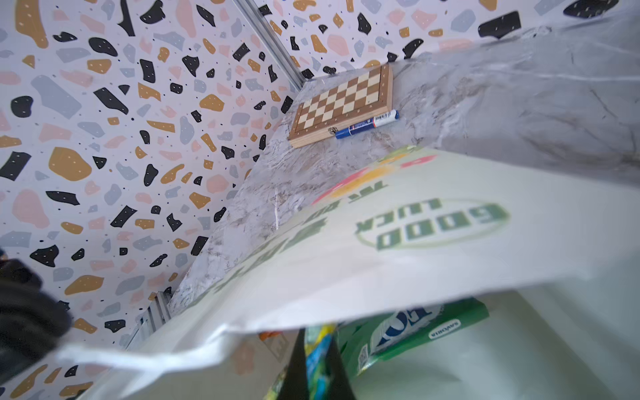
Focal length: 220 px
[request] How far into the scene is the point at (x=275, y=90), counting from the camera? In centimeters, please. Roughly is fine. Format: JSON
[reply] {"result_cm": 72}
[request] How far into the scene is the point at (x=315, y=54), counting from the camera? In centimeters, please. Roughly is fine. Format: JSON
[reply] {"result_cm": 64}
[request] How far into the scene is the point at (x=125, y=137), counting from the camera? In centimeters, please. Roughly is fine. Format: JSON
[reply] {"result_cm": 51}
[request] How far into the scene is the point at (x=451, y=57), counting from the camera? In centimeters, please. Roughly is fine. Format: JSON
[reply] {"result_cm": 41}
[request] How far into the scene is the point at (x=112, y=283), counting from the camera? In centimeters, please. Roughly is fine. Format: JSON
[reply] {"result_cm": 54}
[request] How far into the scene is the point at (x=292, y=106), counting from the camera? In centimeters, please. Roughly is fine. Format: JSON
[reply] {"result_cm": 68}
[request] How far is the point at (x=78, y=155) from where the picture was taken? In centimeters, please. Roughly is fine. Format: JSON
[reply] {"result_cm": 46}
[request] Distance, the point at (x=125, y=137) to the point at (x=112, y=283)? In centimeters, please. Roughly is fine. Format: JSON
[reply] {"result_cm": 33}
